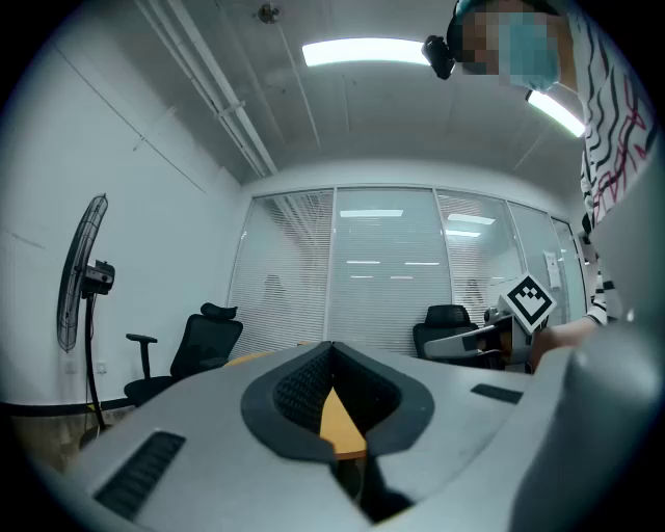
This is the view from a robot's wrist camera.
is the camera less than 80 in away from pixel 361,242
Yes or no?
yes

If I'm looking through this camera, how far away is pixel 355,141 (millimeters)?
around 1926 mm

